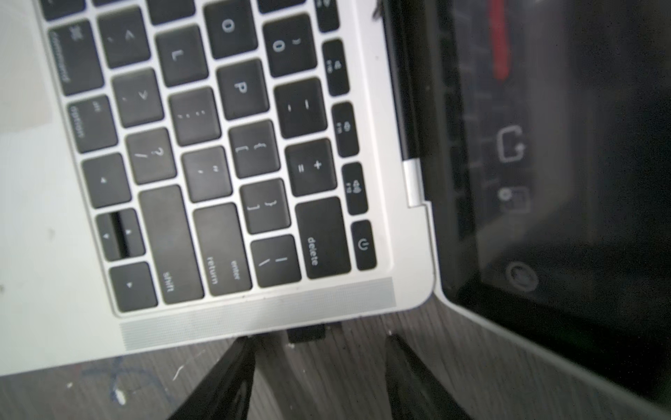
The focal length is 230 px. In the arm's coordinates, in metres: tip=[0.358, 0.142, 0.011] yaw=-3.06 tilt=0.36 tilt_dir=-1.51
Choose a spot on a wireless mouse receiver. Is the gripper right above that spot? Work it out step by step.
Wireless mouse receiver: pixel (306, 333)
Where the gripper would land: (324, 345)
Gap right in the image ≈ -0.006 m
Gap up in the image ≈ 0.007 m
Image right, in the arm's axes = (cos(yaw), sin(yaw)) = (cos(-3.06), sin(-3.06)) = (-0.997, -0.082)
Image up, in the arm's axes = (-sin(yaw), cos(yaw)) = (0.082, -0.997)
Move = gap right × image right + gap up × image up = -0.006 × (-0.997, -0.082) + 0.007 × (0.082, -0.997) = (0.007, -0.006) m
Target = tip + move = (0.358, 0.142) + (0.007, -0.006) = (0.365, 0.136) m
Length of the move = √(0.007² + (-0.006)²) = 0.009 m
Lined up (within 0.02 m)? 0.009 < 0.02, so yes
